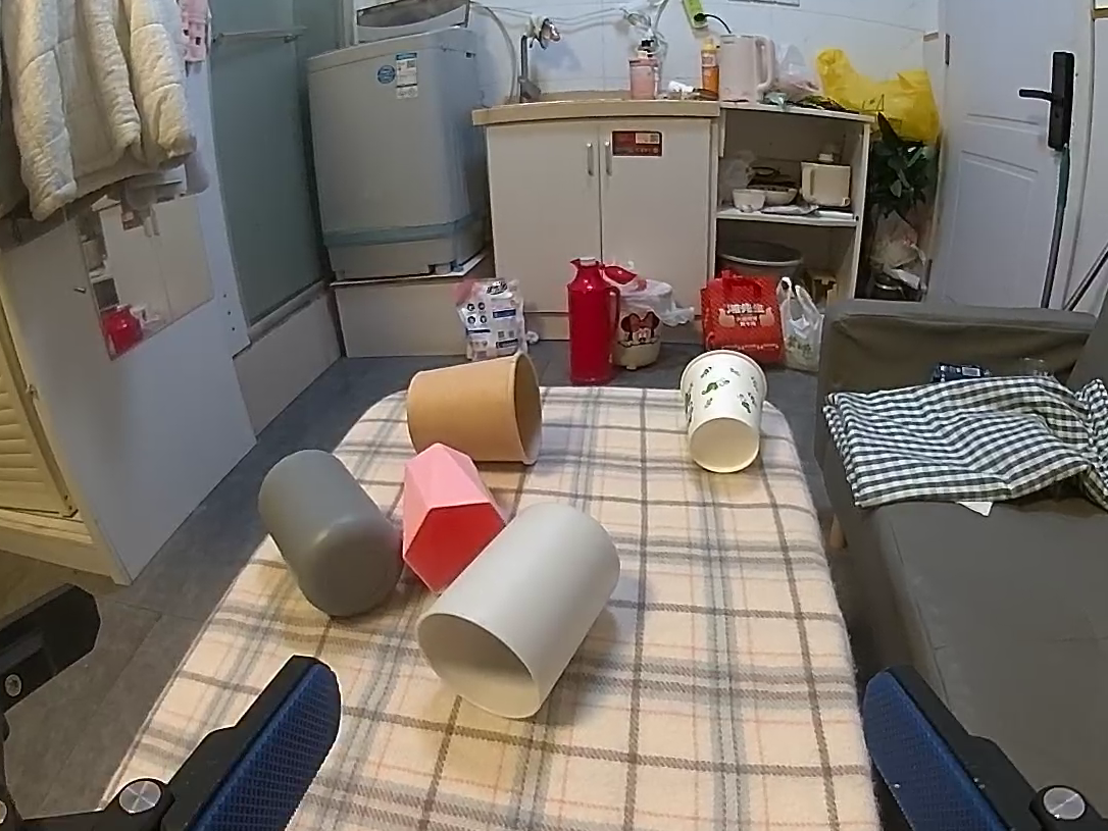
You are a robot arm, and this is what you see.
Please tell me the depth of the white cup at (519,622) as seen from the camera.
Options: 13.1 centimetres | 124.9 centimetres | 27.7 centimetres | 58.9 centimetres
27.7 centimetres
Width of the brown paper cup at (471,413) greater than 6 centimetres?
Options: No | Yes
Yes
